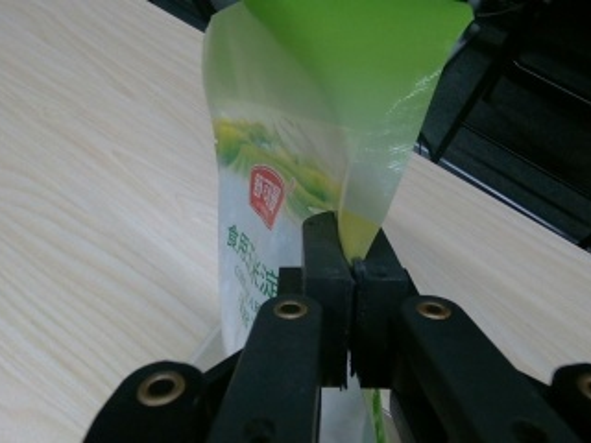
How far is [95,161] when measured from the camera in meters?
0.340

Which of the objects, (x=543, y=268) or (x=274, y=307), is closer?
(x=274, y=307)

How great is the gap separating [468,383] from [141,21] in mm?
495

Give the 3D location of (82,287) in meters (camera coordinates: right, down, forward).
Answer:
(-0.150, 0.046, 0.285)

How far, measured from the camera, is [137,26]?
0.435m

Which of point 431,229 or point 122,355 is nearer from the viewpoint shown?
point 122,355

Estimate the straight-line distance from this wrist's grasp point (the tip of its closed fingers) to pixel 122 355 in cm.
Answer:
21.2

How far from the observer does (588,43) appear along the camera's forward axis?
2.785 feet

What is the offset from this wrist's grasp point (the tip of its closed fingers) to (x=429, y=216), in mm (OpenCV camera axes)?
(103, -10, 227)

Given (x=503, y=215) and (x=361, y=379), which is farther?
(x=503, y=215)

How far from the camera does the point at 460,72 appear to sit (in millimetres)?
1432

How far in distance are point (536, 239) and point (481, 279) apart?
0.071 meters

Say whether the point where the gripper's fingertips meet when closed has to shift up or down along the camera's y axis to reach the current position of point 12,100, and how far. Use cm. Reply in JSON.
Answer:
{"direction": "up", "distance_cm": 11.7}

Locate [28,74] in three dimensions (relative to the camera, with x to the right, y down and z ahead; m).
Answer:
(-0.256, -0.141, 0.386)

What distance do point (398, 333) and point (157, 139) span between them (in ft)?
1.091

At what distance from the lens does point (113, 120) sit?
365 mm

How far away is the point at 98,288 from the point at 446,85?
1396 millimetres

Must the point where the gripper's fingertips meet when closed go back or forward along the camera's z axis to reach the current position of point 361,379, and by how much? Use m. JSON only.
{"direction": "back", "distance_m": 0.030}

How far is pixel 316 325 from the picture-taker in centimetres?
6.8

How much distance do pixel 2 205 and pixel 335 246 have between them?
0.323m

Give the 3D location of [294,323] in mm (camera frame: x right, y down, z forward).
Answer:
(0, 17, 68)

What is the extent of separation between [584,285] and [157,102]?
1.325 feet

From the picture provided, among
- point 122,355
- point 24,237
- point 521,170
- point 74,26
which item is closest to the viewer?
point 122,355

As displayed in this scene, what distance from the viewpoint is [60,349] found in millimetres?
262

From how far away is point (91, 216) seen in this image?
0.313 meters

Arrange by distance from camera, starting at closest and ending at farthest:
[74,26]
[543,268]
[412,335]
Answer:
[412,335] → [543,268] → [74,26]

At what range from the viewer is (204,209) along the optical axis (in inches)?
12.80
